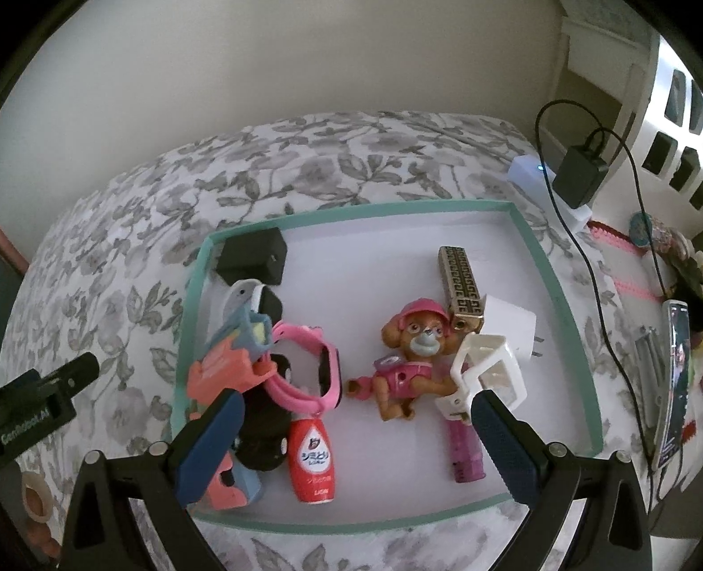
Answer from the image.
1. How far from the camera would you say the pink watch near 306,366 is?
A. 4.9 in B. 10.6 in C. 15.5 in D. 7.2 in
D.
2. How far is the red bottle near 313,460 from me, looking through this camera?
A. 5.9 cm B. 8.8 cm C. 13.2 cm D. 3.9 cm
C.
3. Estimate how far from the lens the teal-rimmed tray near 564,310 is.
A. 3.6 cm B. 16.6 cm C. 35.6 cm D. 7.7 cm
B.
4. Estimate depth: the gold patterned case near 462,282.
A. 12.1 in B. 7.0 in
B.
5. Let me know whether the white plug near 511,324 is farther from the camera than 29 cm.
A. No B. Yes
A.
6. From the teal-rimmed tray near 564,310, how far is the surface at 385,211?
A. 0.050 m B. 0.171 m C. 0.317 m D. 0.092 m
B.
